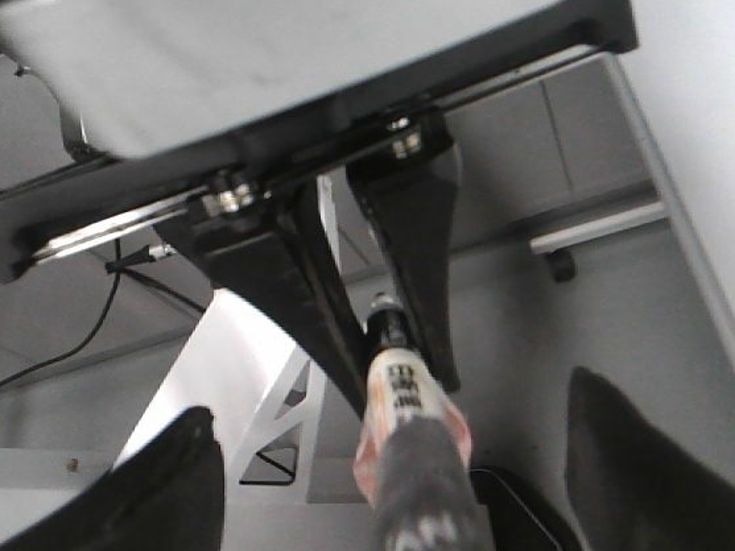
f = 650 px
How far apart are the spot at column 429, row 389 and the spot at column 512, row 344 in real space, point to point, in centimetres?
It's about 109.7 centimetres.
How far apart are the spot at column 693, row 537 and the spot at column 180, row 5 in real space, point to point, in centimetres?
It's about 8.3 centimetres.
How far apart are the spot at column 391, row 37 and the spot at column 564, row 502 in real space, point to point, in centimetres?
It's about 108.0 centimetres.
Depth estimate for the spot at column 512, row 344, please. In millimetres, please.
Roughly 1217 millimetres.
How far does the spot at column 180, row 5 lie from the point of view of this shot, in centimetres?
Estimated at 7.5 centimetres.
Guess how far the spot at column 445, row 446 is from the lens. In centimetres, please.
Close to 12.8 centimetres.
